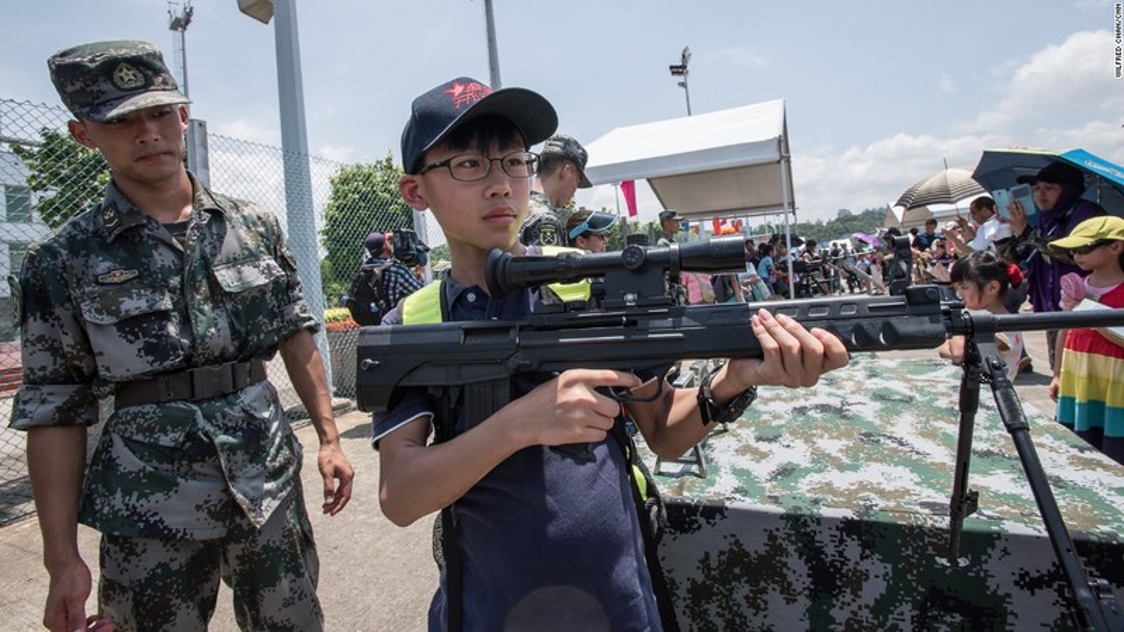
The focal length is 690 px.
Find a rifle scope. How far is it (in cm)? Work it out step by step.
Location: (603, 264)
Opposite edges: (485, 275), (743, 250)
Size in pixels = √((743 - 485)² + (275 - 250)²) = 259 px
Physical size ≈ 34.4 cm
Distance = focal length · physical size / size in pixels = 690 · 34.4 / 259 = 91.6 cm
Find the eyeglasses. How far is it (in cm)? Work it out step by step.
Location: (484, 166)
Opposite edges: (417, 170), (537, 163)
Size in pixels = √((537 - 417)² + (170 - 163)²) = 120 px
Physical size ≈ 17.0 cm
Distance = focal length · physical size / size in pixels = 690 · 17.0 / 120 = 97.8 cm
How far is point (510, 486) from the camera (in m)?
0.904
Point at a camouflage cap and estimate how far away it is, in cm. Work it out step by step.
Location: (113, 79)
Opposite edges: (51, 76), (174, 82)
Size in pixels = √((174 - 51)² + (82 - 76)²) = 123 px
Physical size ≈ 21.3 cm
Distance = focal length · physical size / size in pixels = 690 · 21.3 / 123 = 119.5 cm
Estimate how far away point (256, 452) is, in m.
1.249
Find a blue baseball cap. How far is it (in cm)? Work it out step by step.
Location: (467, 108)
Opposite edges: (402, 131), (550, 103)
Size in pixels = √((550 - 402)² + (131 - 103)²) = 151 px
Physical size ≈ 21.0 cm
Distance = focal length · physical size / size in pixels = 690 · 21.0 / 151 = 96.0 cm
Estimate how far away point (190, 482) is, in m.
1.166
